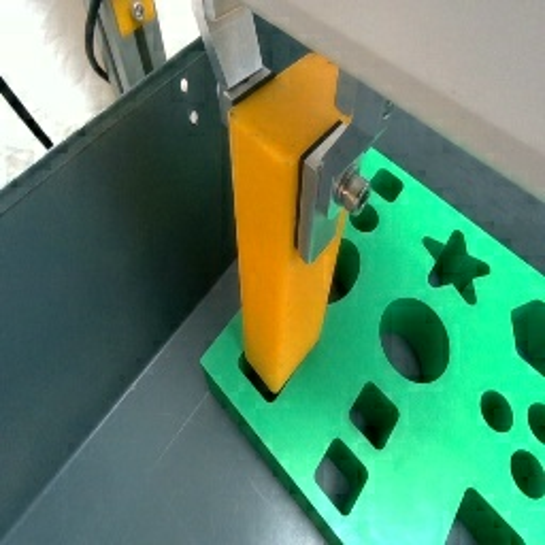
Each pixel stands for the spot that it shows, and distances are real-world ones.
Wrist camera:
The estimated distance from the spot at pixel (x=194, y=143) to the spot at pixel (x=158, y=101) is 1.6 inches.
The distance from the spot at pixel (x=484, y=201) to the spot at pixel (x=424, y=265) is 4.6 inches.
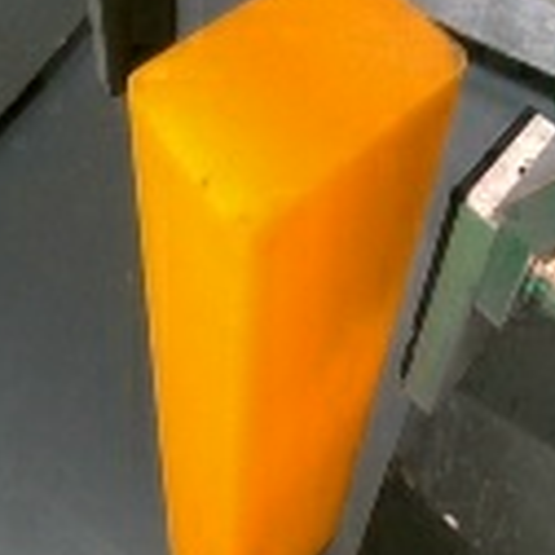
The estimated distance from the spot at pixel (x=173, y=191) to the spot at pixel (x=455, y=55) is 2.0 inches.
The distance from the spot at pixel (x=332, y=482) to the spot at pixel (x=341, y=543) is 2.0 inches.
